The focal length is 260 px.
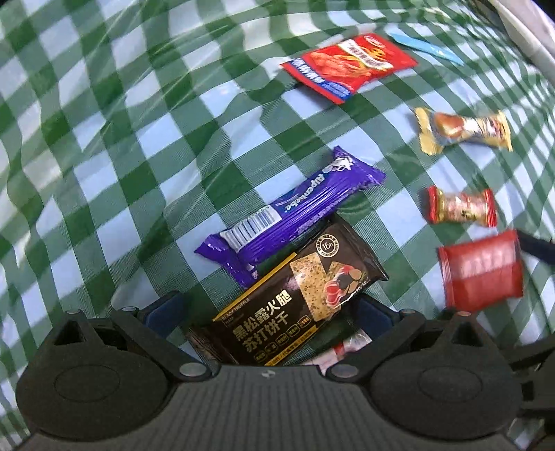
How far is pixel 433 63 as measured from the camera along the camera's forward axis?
0.667 feet

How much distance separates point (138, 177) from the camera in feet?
0.573

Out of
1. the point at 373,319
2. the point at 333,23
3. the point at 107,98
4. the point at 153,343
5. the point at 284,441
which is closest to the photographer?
the point at 284,441

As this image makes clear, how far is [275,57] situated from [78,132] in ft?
0.634

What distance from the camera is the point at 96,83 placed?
162mm

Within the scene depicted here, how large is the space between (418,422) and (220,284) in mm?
133

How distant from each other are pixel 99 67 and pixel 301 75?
0.592 feet

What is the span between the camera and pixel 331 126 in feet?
0.590

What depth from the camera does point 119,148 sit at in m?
0.180

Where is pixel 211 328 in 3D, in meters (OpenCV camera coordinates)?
(-0.034, 0.056, 0.140)

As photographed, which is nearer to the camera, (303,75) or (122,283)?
(122,283)

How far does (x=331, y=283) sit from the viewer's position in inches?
5.37

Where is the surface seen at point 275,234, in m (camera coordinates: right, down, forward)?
(0.003, 0.001, 0.150)

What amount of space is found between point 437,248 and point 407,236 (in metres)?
0.027

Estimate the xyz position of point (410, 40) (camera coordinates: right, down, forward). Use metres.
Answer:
(0.172, -0.235, 0.214)

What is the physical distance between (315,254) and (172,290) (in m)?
0.083

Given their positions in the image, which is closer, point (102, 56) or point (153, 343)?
point (153, 343)

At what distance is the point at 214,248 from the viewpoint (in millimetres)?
153

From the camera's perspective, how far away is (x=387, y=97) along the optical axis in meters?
0.187

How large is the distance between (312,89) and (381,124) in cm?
6.3

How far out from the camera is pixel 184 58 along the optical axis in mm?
186

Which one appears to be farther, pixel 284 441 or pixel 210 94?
pixel 210 94

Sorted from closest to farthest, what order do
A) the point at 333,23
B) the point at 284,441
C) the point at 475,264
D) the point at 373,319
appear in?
1. the point at 284,441
2. the point at 373,319
3. the point at 475,264
4. the point at 333,23
